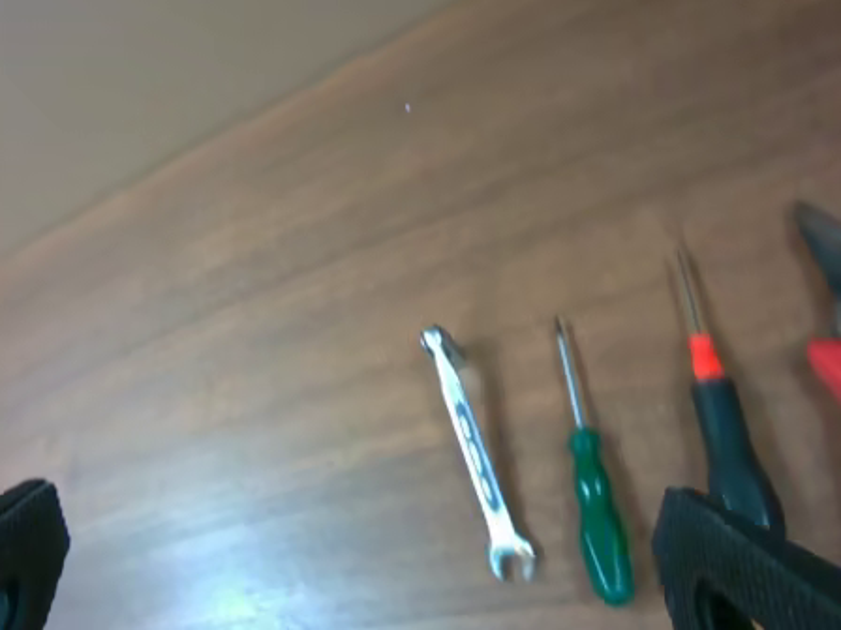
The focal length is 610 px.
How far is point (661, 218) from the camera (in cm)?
32.9
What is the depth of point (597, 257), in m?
0.336
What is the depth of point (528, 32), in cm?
46.3
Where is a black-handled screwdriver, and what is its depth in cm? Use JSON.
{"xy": [736, 482], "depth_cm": 23.4}
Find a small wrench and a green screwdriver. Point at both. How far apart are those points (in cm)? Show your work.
Small wrench: pixel (507, 544), depth ≈ 27.5 cm
Green screwdriver: pixel (603, 539), depth ≈ 24.8 cm
Offset across the image ≈ 3.5 cm
Depth offset = 27.5 − 24.8 = 2.7 cm
Total distance = √(offset across the image² + depth offset²) = √(3.5² + 2.7²) = 4.4 cm
